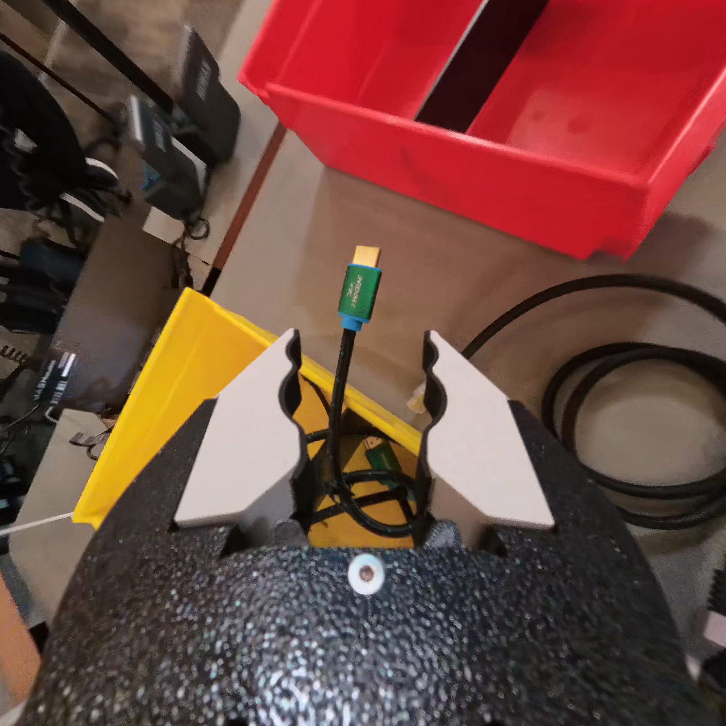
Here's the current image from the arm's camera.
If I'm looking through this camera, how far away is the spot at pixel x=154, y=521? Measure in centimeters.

6.0cm.

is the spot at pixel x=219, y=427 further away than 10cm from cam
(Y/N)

N.

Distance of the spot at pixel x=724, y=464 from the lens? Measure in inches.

7.1in.

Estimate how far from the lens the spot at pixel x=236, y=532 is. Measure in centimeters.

6.1cm.

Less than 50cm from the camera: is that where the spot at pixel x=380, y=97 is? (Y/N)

Y.

